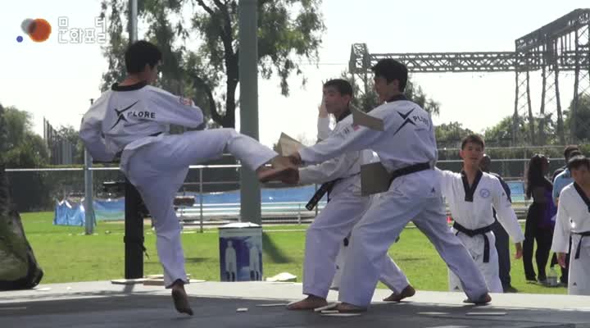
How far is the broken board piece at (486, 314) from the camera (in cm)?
866.4
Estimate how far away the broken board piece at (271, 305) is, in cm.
996.9
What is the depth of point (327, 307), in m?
9.312
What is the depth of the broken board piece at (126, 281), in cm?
1375.0
